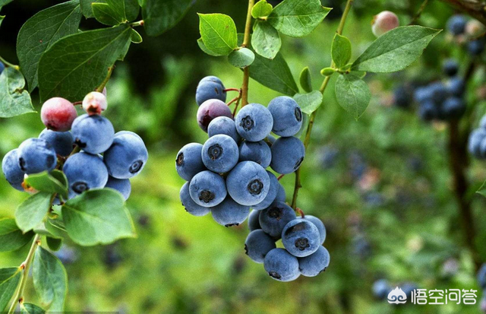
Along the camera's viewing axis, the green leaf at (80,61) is 0.240 metres out.
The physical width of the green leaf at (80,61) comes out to 0.021 metres.
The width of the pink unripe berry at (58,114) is 0.012 metres.
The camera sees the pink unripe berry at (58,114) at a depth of 0.232 metres.
